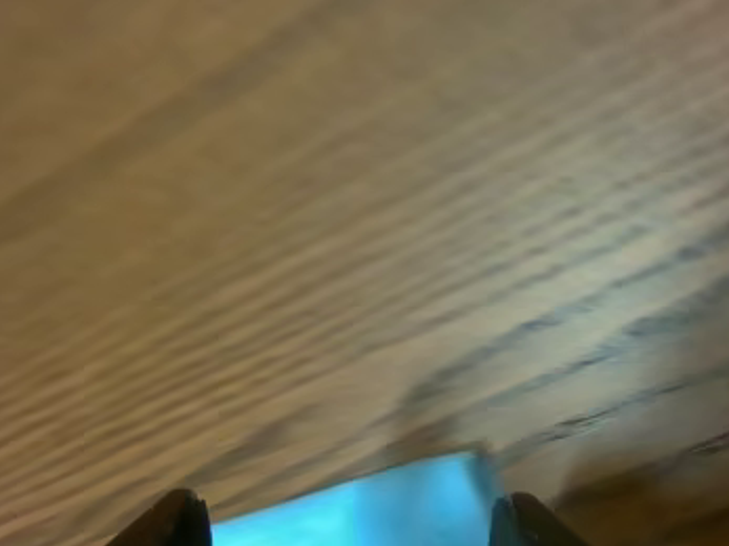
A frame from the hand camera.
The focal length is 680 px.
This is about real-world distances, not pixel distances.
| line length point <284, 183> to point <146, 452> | 7.7 cm |
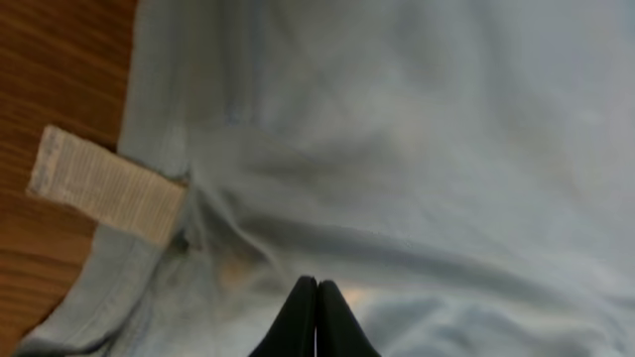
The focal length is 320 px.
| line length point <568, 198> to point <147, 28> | 17.5 cm |
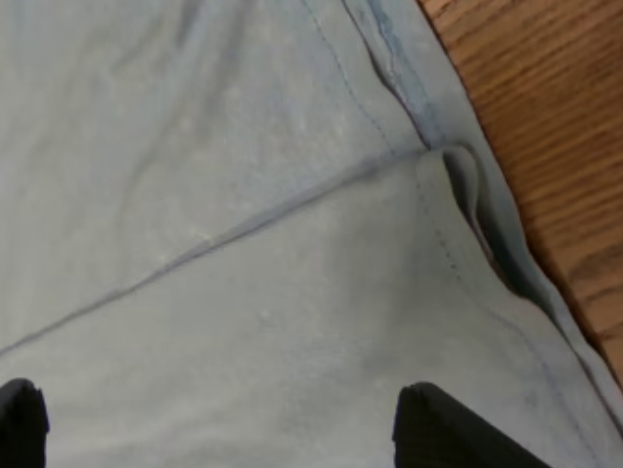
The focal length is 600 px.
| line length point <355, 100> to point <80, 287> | 14.8 cm |
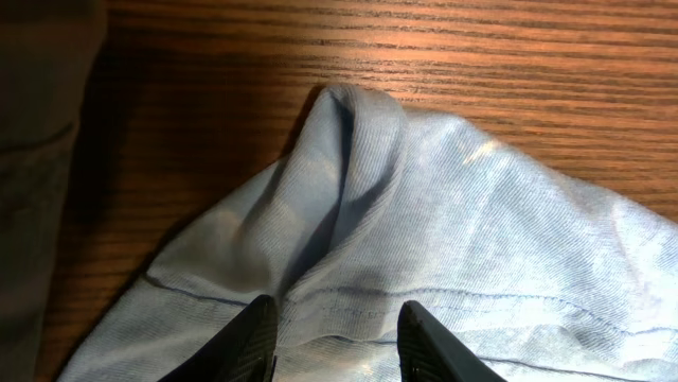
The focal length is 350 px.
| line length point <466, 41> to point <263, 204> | 7.4 cm |
